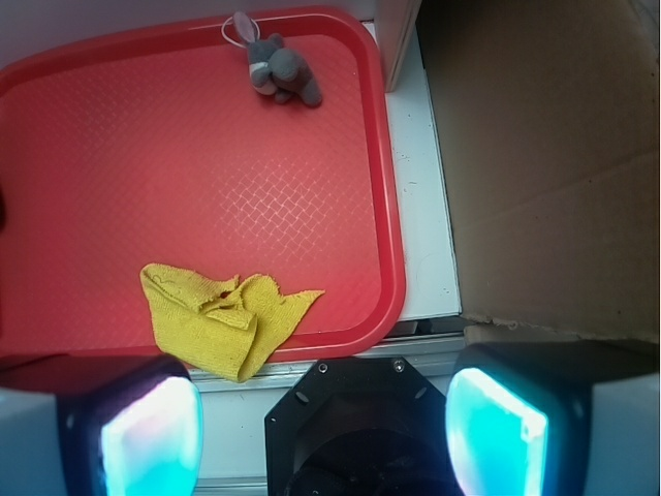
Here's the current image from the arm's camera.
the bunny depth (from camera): 278mm
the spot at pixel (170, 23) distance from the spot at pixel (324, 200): 223mm
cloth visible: true
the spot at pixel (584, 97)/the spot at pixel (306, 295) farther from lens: the spot at pixel (306, 295)
